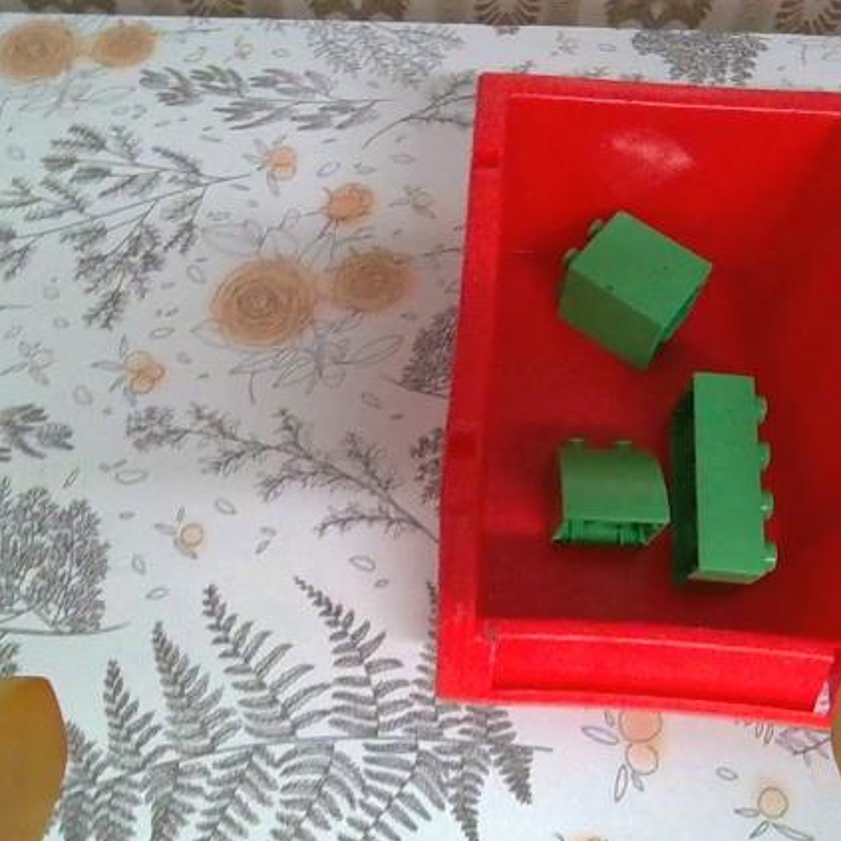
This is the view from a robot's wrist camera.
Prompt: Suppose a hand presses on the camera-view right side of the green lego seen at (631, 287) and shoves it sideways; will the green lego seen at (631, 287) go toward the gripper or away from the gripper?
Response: Toward the gripper

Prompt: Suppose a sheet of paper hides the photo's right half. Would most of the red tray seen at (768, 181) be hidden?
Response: Yes

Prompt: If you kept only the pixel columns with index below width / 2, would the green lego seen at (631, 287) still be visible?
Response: No

